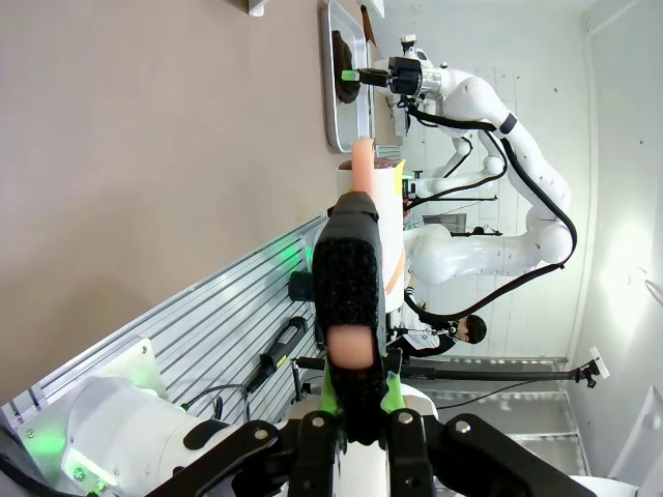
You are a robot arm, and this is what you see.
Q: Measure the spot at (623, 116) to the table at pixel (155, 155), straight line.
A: The distance is about 3.93 meters.
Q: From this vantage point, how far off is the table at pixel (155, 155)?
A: Around 0.32 meters.
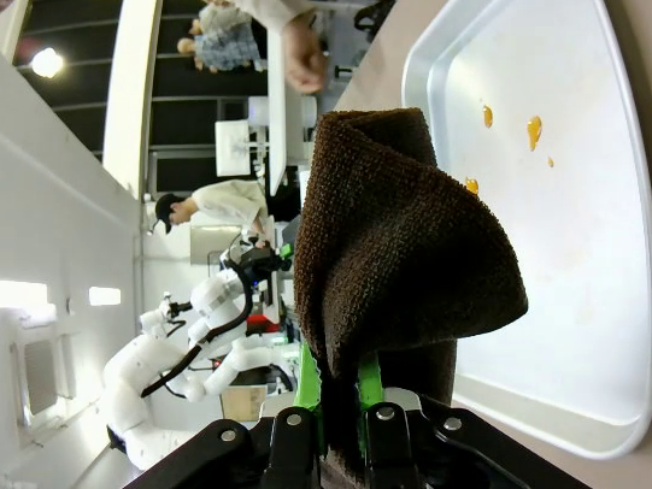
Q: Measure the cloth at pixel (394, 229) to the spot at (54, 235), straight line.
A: The distance is about 3.63 meters.
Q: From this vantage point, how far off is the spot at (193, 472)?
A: Around 0.08 meters.
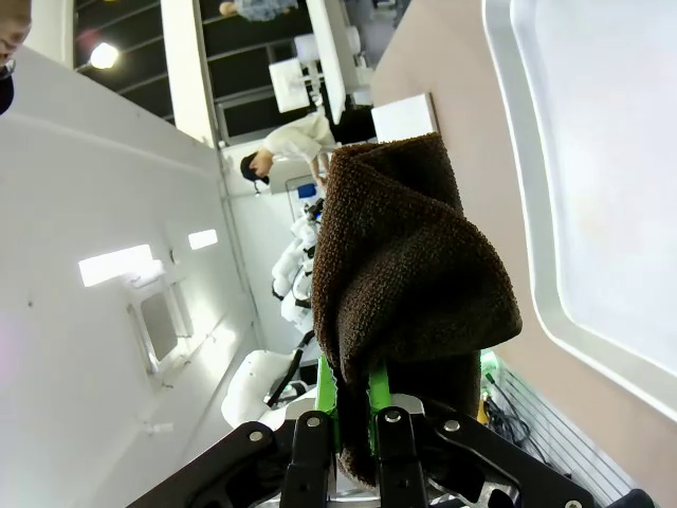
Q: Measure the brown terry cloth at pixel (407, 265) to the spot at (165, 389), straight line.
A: The distance is about 3.02 meters.
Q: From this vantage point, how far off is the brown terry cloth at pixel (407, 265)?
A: Around 0.12 meters.
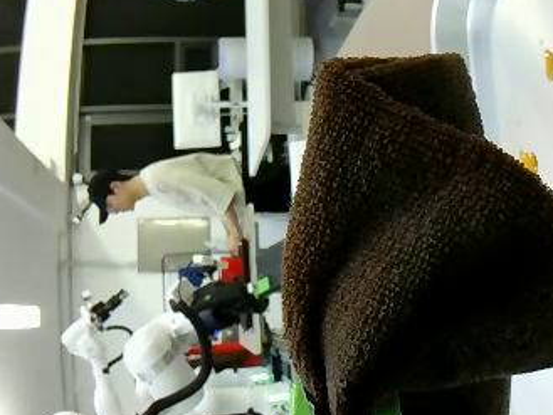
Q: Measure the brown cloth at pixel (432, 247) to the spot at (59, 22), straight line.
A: The distance is about 6.18 meters.
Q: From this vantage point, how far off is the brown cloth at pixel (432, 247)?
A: Around 0.11 meters.
